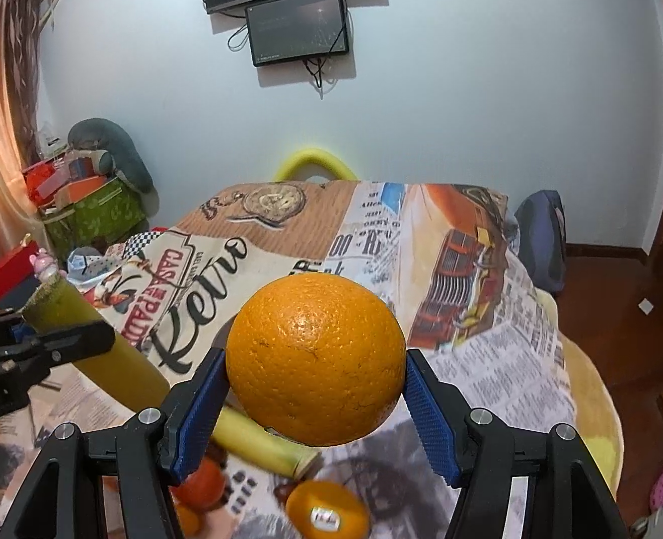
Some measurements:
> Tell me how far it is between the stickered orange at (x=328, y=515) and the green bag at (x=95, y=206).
62.3 inches
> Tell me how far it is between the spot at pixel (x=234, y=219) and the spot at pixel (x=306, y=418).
20.9 inches
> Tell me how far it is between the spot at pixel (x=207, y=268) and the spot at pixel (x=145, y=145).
52.2 inches
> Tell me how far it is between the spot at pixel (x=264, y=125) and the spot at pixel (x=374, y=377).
54.0 inches
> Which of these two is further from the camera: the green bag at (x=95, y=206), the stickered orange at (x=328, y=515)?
the green bag
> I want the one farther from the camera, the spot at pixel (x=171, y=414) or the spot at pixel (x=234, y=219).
the spot at pixel (x=234, y=219)
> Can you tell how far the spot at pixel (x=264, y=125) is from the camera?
49.0 inches
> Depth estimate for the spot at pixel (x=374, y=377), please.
3.4 inches
